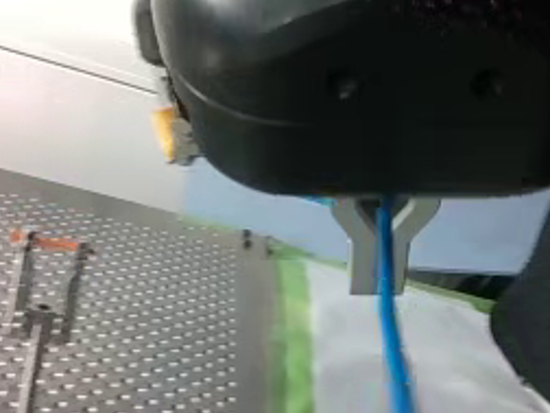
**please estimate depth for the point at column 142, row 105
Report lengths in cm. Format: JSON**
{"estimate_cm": 127.1}

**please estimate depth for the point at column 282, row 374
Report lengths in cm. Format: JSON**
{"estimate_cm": 57.5}

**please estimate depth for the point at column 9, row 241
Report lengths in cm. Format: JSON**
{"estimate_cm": 65.6}

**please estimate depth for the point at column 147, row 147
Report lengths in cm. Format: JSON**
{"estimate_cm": 130.1}

